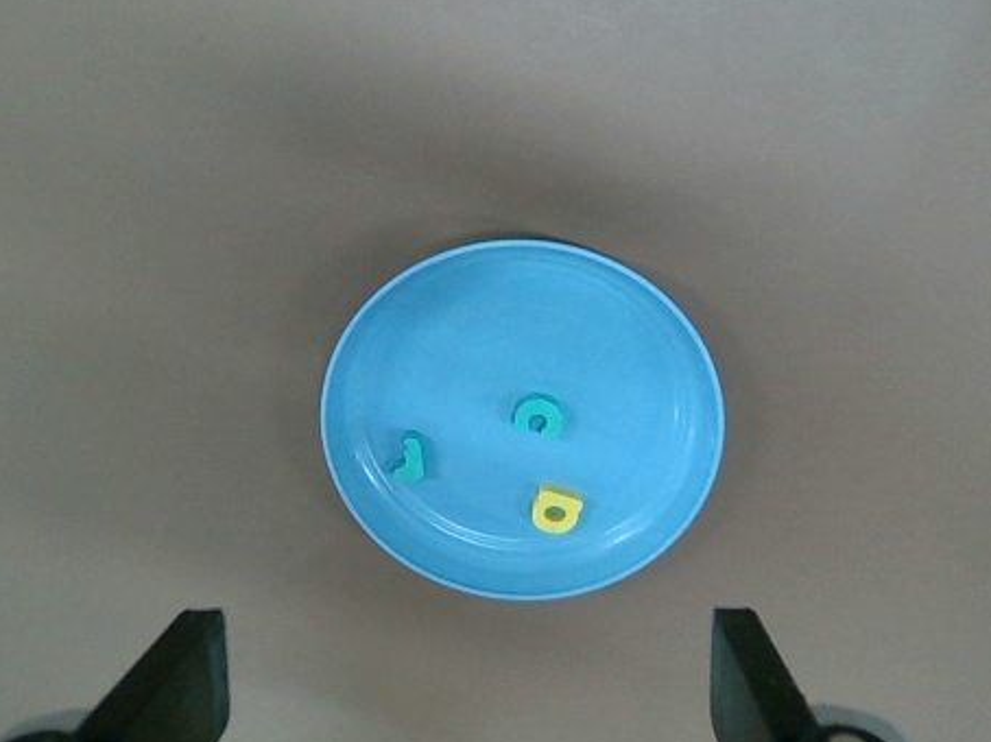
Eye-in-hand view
Prompt: the blue plate, width
Use a full sentence.
Response: Width-wise, the blue plate comes in at 19.8 cm.

Prompt: From where this photo was taken, how far away is the blue plate? Use a full sentence.
Response: Measured from the camera, the blue plate is 43.0 cm away.

